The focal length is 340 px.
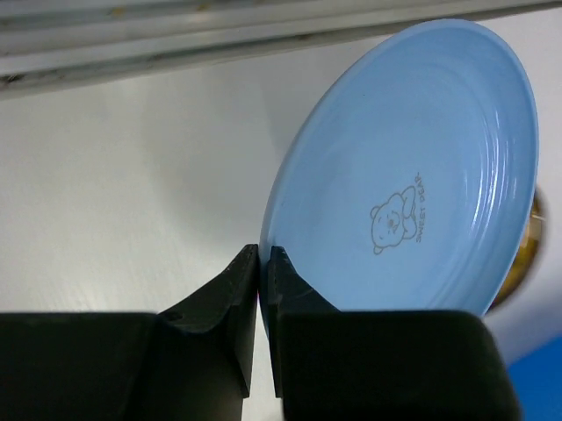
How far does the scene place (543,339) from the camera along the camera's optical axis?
43.7cm

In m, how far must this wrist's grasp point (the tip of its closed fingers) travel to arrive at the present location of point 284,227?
0.02

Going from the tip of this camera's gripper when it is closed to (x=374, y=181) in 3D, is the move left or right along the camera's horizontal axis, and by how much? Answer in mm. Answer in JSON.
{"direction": "right", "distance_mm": 53}

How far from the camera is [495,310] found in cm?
40.0

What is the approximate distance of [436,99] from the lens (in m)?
0.17

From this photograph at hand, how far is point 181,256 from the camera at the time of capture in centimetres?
25.7

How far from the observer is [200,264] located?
26.3 cm

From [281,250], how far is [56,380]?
10.6 cm

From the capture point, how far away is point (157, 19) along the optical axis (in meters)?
0.23

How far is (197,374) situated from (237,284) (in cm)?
4.8

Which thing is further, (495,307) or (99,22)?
(495,307)

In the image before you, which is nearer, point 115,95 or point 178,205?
point 115,95

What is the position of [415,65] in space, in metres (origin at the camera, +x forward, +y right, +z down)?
(0.154, 0.060, -0.068)

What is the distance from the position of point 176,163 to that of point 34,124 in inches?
3.41

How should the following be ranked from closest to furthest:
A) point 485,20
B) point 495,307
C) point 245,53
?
point 245,53, point 485,20, point 495,307

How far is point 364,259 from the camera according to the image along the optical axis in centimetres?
19.3

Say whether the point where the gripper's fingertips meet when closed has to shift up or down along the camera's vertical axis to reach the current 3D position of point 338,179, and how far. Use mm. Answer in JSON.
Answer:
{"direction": "up", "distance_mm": 34}

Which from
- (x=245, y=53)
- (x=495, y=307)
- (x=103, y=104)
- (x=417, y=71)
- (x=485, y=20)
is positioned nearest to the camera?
(x=417, y=71)

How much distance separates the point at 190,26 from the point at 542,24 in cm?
33.5

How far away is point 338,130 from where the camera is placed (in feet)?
0.51

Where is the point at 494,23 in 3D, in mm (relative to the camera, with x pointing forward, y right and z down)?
(311, 194, -176)

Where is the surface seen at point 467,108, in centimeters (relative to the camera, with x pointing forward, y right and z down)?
(18.5, 10.0, -5.8)

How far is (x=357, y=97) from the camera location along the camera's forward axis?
14.9 centimetres

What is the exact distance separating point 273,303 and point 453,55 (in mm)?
149

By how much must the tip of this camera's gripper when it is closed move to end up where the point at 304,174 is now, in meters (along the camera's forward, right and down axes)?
(0.009, 0.016, -0.035)

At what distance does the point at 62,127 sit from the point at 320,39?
19.1 cm

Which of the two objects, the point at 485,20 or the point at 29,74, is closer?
the point at 29,74
